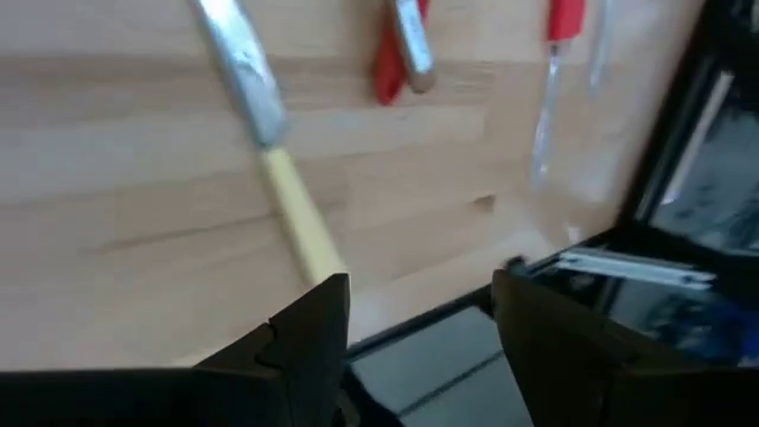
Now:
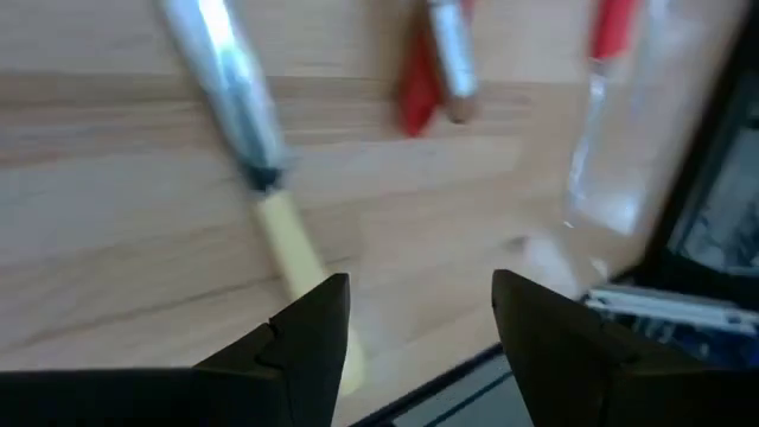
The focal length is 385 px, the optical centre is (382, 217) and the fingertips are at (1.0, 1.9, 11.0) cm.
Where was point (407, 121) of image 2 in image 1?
[380, 93]
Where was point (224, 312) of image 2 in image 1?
[232, 241]
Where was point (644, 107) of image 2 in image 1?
[604, 85]
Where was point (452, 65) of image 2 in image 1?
[412, 48]
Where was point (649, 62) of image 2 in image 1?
[606, 44]
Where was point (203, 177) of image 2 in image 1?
[221, 133]
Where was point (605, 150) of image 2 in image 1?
[567, 122]
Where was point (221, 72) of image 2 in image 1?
[236, 55]
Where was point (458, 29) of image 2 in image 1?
[417, 19]
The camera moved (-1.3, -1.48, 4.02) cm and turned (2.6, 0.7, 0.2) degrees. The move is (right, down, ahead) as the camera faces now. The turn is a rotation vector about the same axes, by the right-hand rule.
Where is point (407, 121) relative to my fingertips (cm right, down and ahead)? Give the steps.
Match in image 1: (380, 93)
Lens distortion: small
Corrected for the turn = (380, 93) rotated by (-2.6, -0.7, -0.2) degrees = (375, 112)
Disparity in x = 375 - 407 = -32 px
Pixels from centre = 375 - 382 = -7 px
Depth = (focal length * move right - pixels from centre * move ahead) / disparity = (385 * (-1.3) - (-7) * 4.02) / (-32) = (-500.5 - (-28.14)) / (-32) = -472.36 / (-32) = 14.8 cm
Right of the camera = (x - centre x) * depth / focal length = (407 - 382) * 14.8 / 385 = 1.0 cm
Down from the camera = (y - centre y) * depth / focal length = (121 - 217) * 14.8 / 385 = -3.7 cm
From the fingertips = (right, down, depth) - fingertips = (1.0, -3.7, 14.8) - (1.0, 1.9, 11.0) = (0.0, -5.6, 3.8) cm
Between the fingers? no
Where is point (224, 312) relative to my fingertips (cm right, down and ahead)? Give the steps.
Match in image 1: (232, 241)
Lens distortion: small
Corrected for the turn = (232, 241) rotated by (-2.6, -0.7, -0.2) degrees = (226, 259)
Disparity in y = 259 - 312 = -53 px
Pixels from centre = 259 - 217 = 42 px
Depth = (focal length * move down - pixels from centre * move ahead) / disparity = (385 * (-1.48) - 42 * 4.02) / (-53) = (-569.8 - 168.84) / (-53) = -738.64 / (-53) = 13.9 cm
Right of the camera = (x - centre x) * depth / focal length = (224 - 382) * 13.9 / 385 = -5.7 cm
Down from the camera = (y - centre y) * depth / focal length = (312 - 217) * 13.9 / 385 = 3.4 cm
From the fingertips = (right, down, depth) - fingertips = (-5.7, 3.4, 13.9) - (1.0, 1.9, 11.0) = (-6.7, 1.5, 2.9) cm
Between the fingers? no
